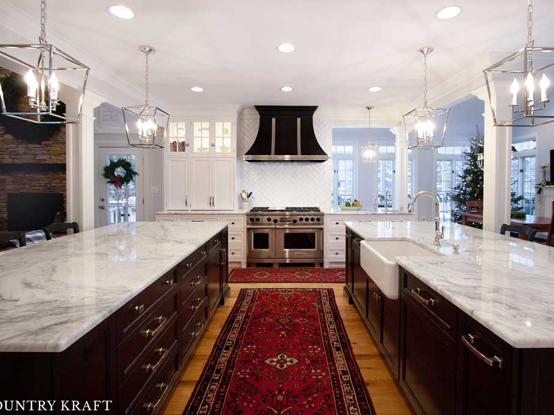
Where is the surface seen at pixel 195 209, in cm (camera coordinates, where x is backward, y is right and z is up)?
(-529, -137, -4)

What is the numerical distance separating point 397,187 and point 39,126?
6.93 meters

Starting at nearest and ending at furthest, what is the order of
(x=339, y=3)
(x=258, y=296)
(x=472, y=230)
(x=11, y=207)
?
(x=339, y=3) → (x=472, y=230) → (x=258, y=296) → (x=11, y=207)

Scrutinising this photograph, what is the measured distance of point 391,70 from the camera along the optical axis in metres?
3.55

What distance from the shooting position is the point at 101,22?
2588 mm

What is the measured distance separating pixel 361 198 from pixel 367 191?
23cm

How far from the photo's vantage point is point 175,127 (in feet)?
17.5

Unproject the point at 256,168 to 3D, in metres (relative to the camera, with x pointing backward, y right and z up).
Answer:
(-5.74, -0.38, 0.71)

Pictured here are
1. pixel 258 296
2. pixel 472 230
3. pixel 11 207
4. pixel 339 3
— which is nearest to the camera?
pixel 339 3

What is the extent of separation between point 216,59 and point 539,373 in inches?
137

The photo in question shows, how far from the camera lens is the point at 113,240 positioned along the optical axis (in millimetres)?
2443

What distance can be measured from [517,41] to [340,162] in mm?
6048

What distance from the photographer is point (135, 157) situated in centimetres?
655

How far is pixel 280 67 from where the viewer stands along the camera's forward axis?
138 inches

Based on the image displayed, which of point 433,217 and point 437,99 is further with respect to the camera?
point 433,217

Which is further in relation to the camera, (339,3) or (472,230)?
(472,230)

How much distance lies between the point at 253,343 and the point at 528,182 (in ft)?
26.9

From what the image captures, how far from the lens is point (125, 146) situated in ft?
21.4

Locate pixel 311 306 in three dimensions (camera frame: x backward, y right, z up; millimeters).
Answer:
(-3337, 376, -1065)

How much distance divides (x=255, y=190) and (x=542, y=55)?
428 cm

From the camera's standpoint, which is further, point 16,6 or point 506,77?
point 506,77

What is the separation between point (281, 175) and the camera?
5.74 m

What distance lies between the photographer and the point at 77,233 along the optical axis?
108 inches
